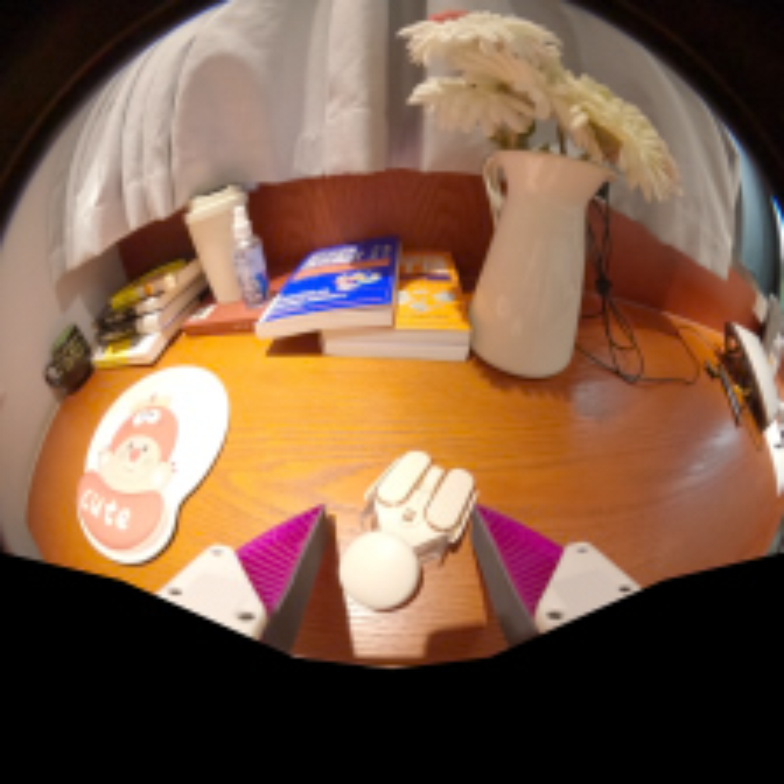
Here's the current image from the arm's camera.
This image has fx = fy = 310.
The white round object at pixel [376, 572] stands 0.03 m high.
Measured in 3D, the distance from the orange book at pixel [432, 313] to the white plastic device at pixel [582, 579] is 0.28 m.
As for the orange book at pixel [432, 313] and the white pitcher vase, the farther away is the orange book.
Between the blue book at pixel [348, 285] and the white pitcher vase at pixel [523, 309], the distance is 0.18 m.
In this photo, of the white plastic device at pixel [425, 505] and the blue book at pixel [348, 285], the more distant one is the blue book.
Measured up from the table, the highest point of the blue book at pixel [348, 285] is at 0.06 m.
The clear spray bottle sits 0.31 m from the camera.
